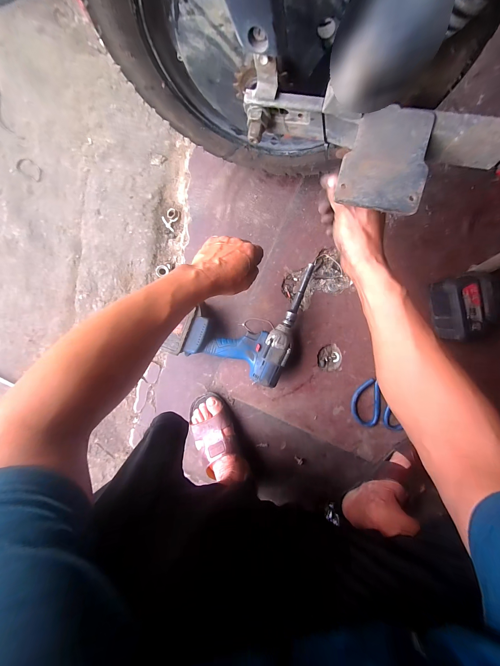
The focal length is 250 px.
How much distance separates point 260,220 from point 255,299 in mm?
159

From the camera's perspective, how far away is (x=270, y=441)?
21.32 inches

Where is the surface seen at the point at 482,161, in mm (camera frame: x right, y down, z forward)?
(237, -175, 254)

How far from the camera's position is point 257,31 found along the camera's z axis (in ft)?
0.65

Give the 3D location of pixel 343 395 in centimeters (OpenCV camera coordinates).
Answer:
(19.8, 13.2, 52.6)

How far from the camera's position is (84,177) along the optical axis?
1.911ft

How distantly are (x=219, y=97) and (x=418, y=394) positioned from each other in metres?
0.44

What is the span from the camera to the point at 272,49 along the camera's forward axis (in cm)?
20.3

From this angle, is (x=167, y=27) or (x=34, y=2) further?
(x=34, y=2)

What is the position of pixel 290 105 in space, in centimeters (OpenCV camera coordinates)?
(4.0, -22.9, 24.9)

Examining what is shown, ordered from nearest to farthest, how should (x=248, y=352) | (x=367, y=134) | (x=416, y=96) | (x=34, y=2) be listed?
(x=367, y=134) < (x=416, y=96) < (x=248, y=352) < (x=34, y=2)

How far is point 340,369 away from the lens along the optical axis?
523 millimetres

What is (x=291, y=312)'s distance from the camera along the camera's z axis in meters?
0.48

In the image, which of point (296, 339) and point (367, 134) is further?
point (296, 339)

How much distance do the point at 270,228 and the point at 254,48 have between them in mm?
300

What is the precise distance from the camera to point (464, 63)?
9.01 inches

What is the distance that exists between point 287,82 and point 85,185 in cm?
53.5

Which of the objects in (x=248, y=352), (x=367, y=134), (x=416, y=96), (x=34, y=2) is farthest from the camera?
(x=34, y=2)

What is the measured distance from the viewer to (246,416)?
539mm

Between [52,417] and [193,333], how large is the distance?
0.986 feet

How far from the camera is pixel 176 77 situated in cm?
31.2

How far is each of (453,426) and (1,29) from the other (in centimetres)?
118.0
